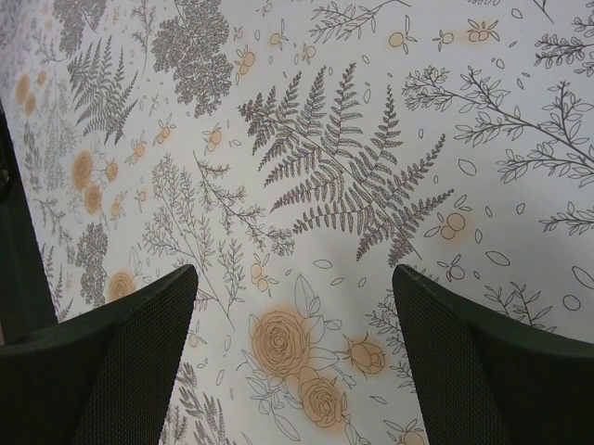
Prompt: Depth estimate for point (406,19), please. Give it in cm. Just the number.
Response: 19.7

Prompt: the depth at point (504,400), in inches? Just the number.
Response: 2.8

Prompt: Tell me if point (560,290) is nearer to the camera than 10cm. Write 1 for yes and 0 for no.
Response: 0

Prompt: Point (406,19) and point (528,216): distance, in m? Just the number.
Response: 0.123

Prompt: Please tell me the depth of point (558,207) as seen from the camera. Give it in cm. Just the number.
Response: 15.4

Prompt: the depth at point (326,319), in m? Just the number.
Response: 0.208

